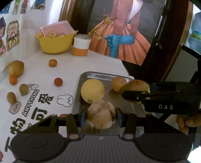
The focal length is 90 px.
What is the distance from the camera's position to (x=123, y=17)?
0.58m

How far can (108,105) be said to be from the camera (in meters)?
0.13

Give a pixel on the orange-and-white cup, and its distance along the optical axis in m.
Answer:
[81, 45], 0.386 m

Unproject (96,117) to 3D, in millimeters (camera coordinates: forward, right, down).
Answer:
(118, -6, 41)

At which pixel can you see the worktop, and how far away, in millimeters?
(70, 70), 318 millimeters

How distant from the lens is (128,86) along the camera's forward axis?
0.18m

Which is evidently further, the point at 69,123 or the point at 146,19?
the point at 146,19

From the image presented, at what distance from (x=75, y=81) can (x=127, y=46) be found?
25.94 inches

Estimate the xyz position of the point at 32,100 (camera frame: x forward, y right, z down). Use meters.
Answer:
(0.174, -0.162, 0.032)

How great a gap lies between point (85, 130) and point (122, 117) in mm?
95

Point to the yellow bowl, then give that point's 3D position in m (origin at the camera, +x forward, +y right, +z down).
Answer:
[55, 43], at (0.332, -0.195, -0.184)

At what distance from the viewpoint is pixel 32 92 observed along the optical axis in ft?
0.63

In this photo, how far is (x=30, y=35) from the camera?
0.28 m

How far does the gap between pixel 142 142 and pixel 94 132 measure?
132 mm

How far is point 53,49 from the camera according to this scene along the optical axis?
354 millimetres

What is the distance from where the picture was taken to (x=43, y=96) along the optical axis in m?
0.20

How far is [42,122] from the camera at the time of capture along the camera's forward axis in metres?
0.07

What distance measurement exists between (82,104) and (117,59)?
0.41 m

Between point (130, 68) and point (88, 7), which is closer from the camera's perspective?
point (88, 7)

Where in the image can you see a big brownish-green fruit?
(16,68)

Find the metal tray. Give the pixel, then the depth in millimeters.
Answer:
(107,75), 320 millimeters

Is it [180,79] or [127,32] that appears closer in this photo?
[180,79]
